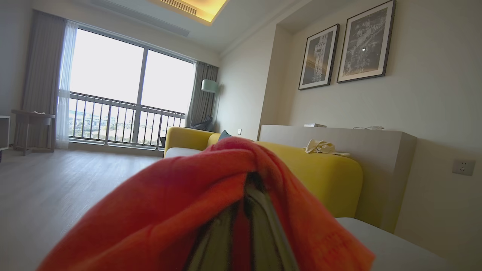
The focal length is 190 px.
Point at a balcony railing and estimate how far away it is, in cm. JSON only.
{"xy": [107, 121], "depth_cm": 303.5}
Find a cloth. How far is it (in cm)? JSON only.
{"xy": [318, 146], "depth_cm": 120.5}
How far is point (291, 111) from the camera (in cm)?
207.6
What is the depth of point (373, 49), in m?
1.42
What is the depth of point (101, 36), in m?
2.89
